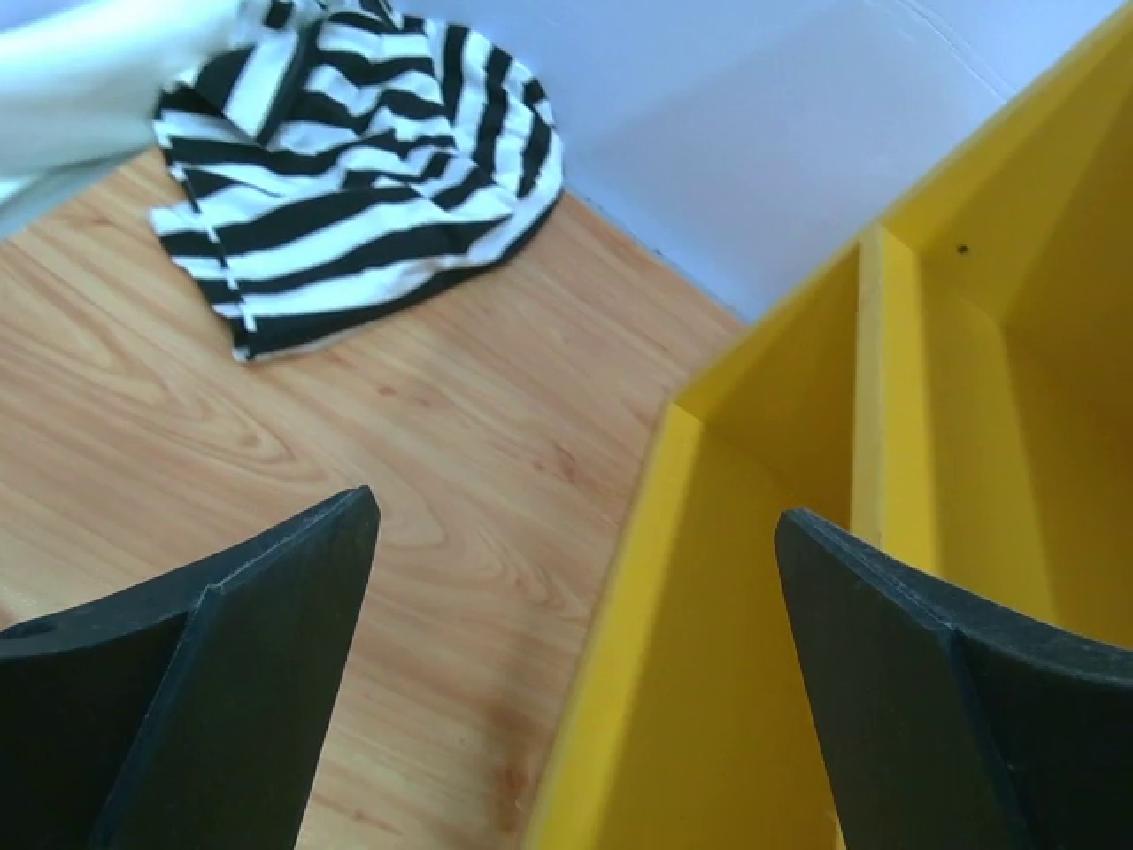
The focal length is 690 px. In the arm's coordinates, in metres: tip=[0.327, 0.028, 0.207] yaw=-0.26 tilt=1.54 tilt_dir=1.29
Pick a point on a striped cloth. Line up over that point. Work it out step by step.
Striped cloth: at (363, 158)
Spot straight below the gripper: (339, 719)
Error right in the image ≈ -0.068 m, ignoring height (the point only appears right of the landing spot because of the viewpoint)
Error up in the image ≈ 0.314 m
Image right, in the arm's axes = (cos(yaw), sin(yaw)) = (cos(-0.26), sin(-0.26)) = (0.966, -0.257)
Image up, in the arm's axes = (-sin(yaw), cos(yaw)) = (0.257, 0.966)
Move = error right × image right + error up × image up = -0.068 × (0.966, -0.257) + 0.314 × (0.257, 0.966) = (0.015, 0.321) m
Target = tip + move = (0.327, 0.028) + (0.015, 0.321) = (0.342, 0.349) m
Distance to move = √(0.015² + 0.321²) = 0.321 m
Lined up to begin with (within 0.02 m)? 0.321 ≥ 0.02, so no
